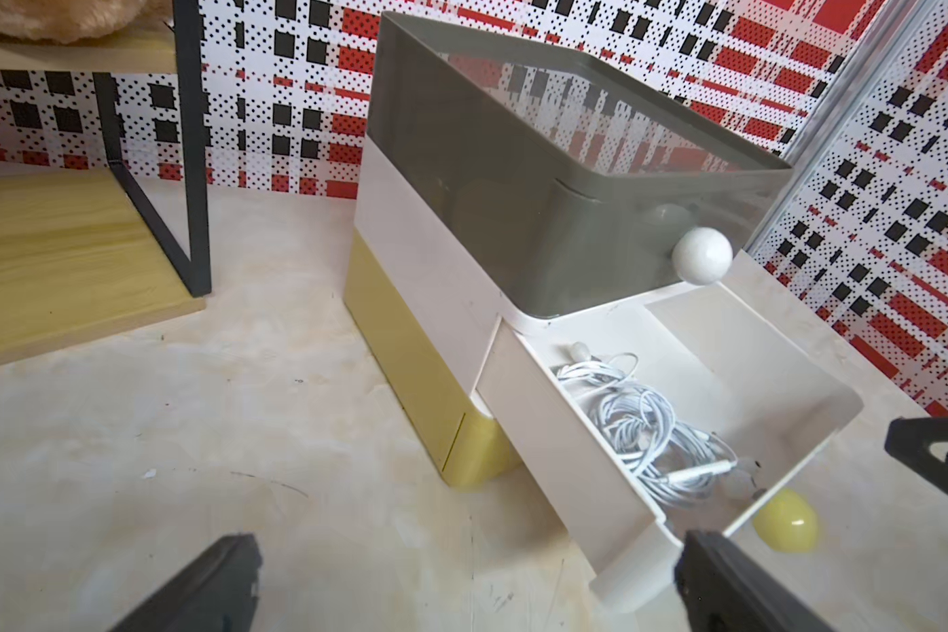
Question: Where is the white knob at pixel (702, 253) relative to my fingertips, in my own frame?
Answer: right by 0.120 m, up by 0.002 m, forward by 0.155 m

Question: does the drawer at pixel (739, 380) fall within 0.13 m of gripper tips
Yes or no?
Answer: no

Question: How far forward along the gripper's pointing direction does the yellow knob at pixel (784, 522) sit relative to the gripper's fingertips?
Answer: approximately 0.087 m

